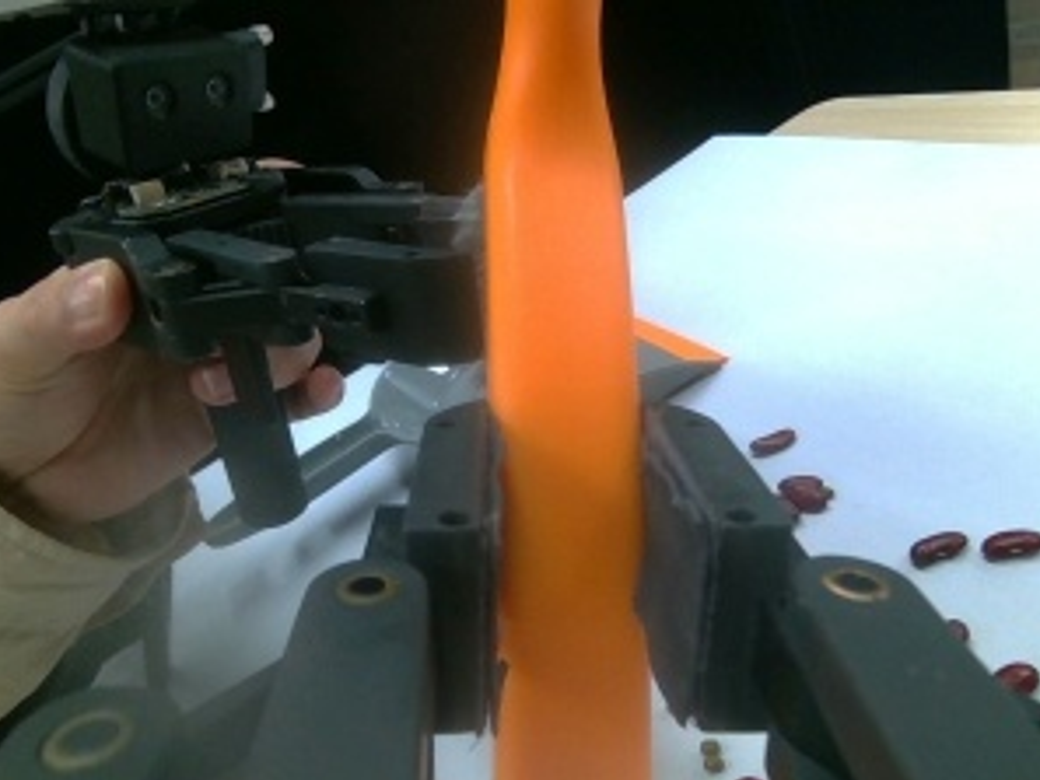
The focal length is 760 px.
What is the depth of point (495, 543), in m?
0.078
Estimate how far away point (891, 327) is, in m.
0.317
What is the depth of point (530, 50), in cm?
9.7
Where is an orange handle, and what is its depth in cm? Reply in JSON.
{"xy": [562, 358], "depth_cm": 9.1}
